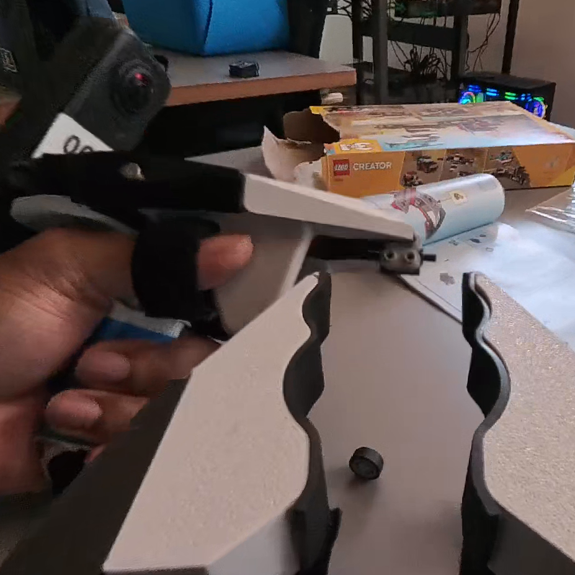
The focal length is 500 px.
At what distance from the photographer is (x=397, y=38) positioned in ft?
9.766

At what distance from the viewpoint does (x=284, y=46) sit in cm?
150.3

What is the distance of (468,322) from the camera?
12.2 cm

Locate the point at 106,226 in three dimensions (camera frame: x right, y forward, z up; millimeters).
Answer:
(-63, 209, 21)

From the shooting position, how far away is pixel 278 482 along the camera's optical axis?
0.243ft

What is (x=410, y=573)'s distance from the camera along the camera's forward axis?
0.570ft

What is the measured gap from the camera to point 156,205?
198 millimetres

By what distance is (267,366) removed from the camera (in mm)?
99

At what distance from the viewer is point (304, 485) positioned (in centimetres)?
7.2

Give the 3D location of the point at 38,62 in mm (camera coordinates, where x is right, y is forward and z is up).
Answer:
(-386, 965, 362)

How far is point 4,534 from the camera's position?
0.220m

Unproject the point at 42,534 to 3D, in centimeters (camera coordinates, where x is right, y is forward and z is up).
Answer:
(-3.1, 7.2, -3.3)
